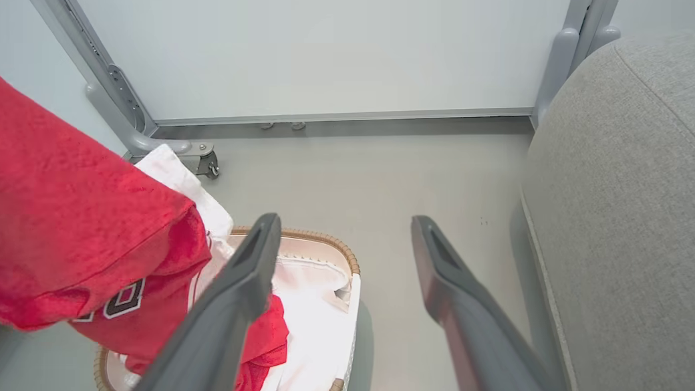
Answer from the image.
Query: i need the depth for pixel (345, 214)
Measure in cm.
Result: 64.5 cm.
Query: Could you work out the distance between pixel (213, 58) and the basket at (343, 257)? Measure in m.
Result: 0.549 m.
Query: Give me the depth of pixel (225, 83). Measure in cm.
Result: 73.7 cm.
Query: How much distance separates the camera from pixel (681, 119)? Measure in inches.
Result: 9.7 in.
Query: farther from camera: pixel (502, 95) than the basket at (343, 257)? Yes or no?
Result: Yes.
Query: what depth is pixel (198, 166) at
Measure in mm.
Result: 775 mm.
